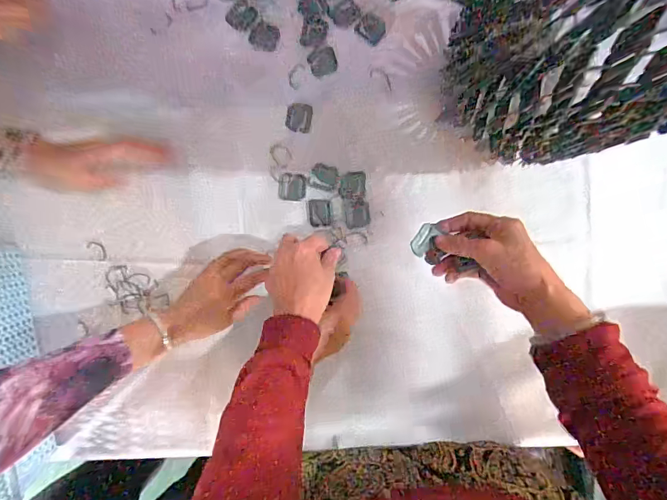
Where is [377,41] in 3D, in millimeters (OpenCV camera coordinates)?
(61, -292, 582)

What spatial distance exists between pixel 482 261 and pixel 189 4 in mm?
524

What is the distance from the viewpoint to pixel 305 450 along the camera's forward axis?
1.976 ft

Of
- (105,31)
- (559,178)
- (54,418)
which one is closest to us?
(54,418)

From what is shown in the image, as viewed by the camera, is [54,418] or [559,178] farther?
[559,178]

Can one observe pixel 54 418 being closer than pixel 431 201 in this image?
Yes

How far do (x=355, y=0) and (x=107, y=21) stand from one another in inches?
13.00

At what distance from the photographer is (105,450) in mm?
614

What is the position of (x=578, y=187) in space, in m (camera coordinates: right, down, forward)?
(0.347, -0.088, 0.590)

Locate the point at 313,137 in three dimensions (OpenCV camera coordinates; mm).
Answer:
(-28, -160, 590)

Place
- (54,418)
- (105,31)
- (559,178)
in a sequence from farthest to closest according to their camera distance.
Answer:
(559,178) > (105,31) > (54,418)

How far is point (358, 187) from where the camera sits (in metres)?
0.593

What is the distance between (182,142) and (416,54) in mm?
346

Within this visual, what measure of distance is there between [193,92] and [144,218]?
18.9 cm

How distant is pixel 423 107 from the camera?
0.578 m

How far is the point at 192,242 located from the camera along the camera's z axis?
0.593m

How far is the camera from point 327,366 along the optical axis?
0.617m

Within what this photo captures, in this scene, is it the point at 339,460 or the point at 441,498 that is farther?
the point at 339,460

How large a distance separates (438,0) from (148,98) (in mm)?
424

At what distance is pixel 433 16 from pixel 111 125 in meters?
0.466

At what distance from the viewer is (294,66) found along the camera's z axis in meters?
0.584

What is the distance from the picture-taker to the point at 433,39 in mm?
577

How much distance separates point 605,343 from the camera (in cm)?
33.0
